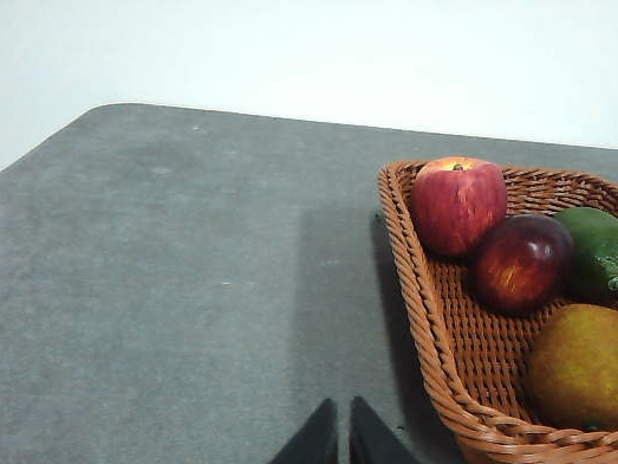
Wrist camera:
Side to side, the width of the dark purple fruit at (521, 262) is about 2.7 in.
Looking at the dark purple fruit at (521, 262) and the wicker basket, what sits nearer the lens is the wicker basket.
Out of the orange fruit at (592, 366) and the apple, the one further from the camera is the apple.
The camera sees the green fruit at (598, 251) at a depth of 13.6 in.
